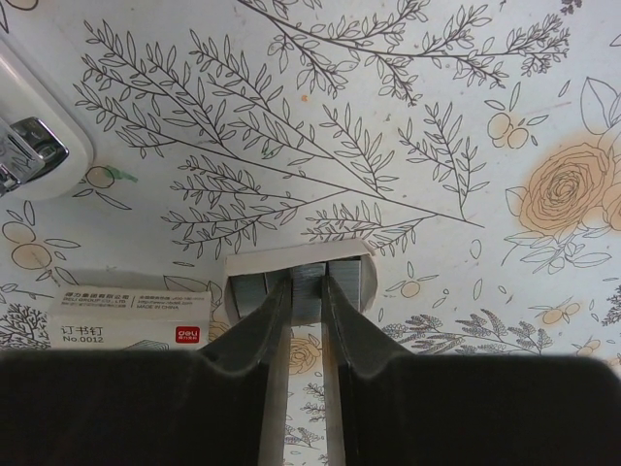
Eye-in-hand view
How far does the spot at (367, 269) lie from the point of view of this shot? I'd say 0.163 m.
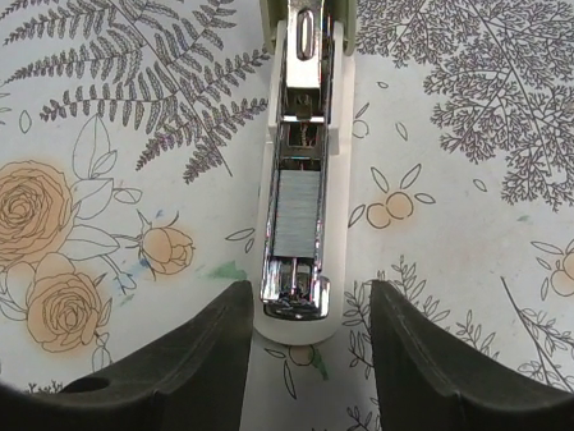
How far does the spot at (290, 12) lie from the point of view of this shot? I'd say 0.145 m.
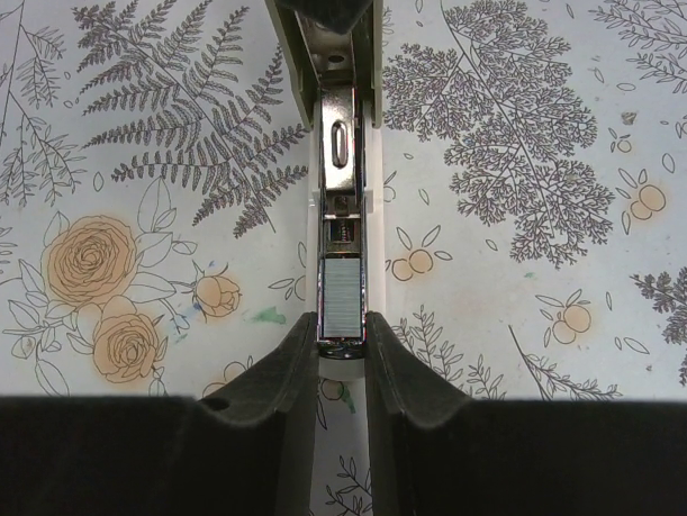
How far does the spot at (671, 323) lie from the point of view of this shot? I'd say 0.158 m.
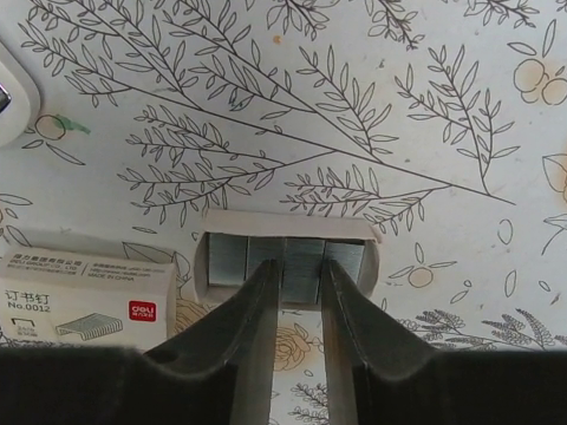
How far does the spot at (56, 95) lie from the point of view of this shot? I'd say 0.134 m.
